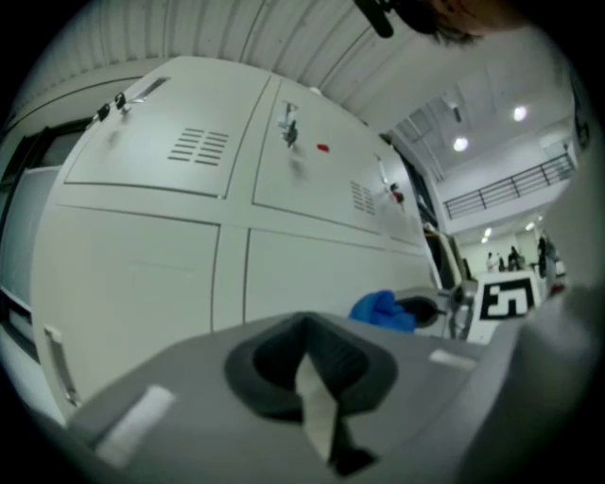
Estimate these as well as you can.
The point at column 348, row 154 and the cloth near column 383, row 311: distance in inches? Just the number.
=> 12.6
Depth estimate for the cloth near column 383, row 311, please. Answer in inches. Just the number.
=> 5.8
Camera distance of the point at column 273, row 248 in inches? Just the number.
=> 6.3
